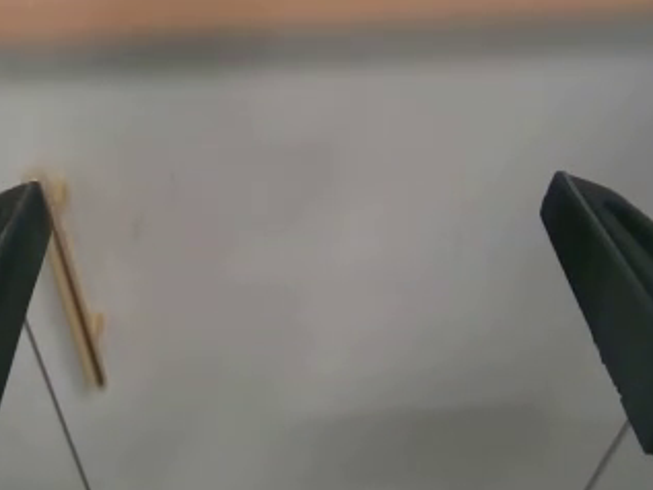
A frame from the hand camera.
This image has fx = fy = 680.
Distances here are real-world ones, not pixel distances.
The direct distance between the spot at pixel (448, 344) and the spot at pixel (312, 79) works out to 21 cm.
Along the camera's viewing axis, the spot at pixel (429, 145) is 30 cm out.
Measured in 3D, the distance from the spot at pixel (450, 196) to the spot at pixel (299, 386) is 17 cm.
